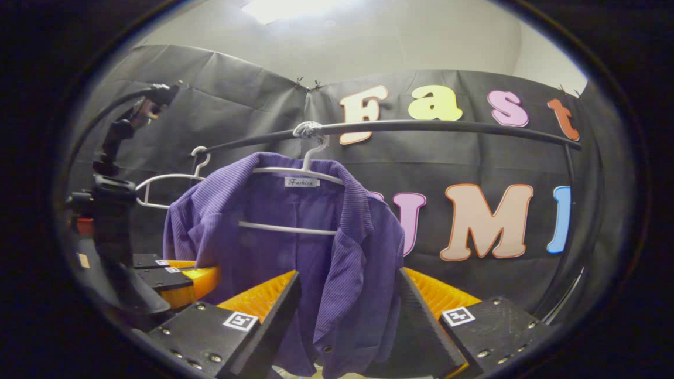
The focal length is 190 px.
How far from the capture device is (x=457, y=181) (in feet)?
1.732

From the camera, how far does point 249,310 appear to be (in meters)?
0.072

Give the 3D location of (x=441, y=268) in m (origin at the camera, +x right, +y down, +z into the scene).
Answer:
(0.344, 0.297, 0.499)

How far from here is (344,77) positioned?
41.11 inches

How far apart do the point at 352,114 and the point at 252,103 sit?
1.629 ft

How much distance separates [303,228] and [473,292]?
25.33 inches

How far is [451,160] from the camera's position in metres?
0.553

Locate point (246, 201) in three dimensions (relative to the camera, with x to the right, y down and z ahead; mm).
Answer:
(-117, 16, 222)

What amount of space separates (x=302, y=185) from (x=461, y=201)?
0.507 metres

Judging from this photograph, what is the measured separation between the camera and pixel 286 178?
255mm

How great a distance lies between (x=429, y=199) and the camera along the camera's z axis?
56.4 centimetres

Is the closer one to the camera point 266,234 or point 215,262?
point 215,262

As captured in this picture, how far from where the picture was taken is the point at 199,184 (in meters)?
0.203

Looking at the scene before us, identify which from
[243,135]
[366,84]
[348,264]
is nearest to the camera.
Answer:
[348,264]

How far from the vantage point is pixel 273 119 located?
0.833 m

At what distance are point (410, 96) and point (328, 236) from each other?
0.798 meters

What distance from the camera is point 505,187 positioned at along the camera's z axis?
441 mm

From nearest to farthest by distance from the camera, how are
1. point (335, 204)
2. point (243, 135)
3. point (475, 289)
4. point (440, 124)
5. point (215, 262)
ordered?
point (215, 262) → point (440, 124) → point (335, 204) → point (475, 289) → point (243, 135)

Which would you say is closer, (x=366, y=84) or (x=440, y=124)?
(x=440, y=124)

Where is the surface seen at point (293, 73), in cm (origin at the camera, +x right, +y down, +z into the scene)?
(-31.8, -93.2, 106.0)

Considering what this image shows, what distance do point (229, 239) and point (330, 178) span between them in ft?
0.559

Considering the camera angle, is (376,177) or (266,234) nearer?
(266,234)

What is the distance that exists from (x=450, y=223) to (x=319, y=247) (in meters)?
0.470
